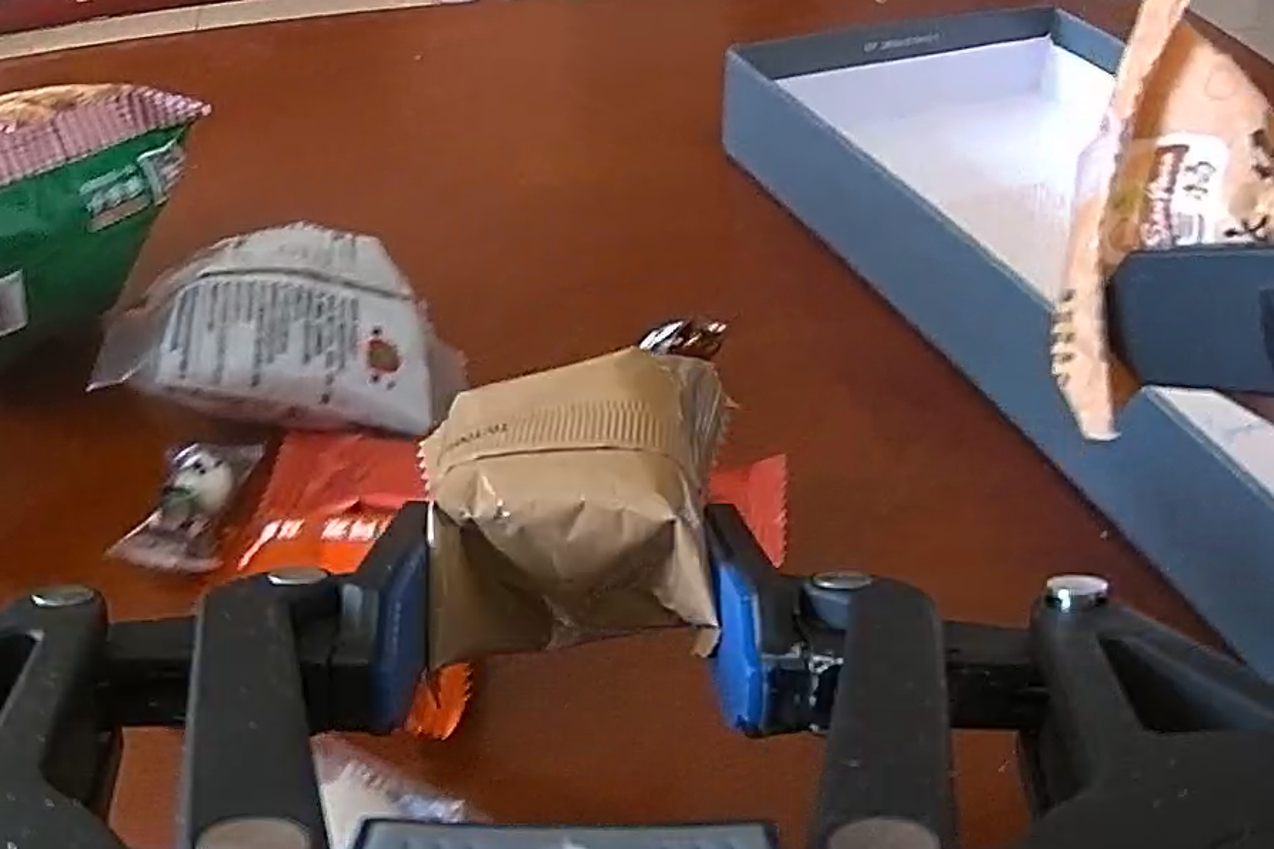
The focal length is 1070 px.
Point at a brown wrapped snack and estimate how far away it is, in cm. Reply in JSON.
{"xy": [575, 492], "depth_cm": 13.8}
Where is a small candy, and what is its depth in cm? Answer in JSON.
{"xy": [190, 507], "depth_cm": 23.8}
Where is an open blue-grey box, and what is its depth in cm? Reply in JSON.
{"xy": [932, 229], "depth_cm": 29.5}
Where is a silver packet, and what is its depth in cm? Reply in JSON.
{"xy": [290, 321], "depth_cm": 26.5}
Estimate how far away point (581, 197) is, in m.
0.380
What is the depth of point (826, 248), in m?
0.353
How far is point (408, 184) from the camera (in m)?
0.388
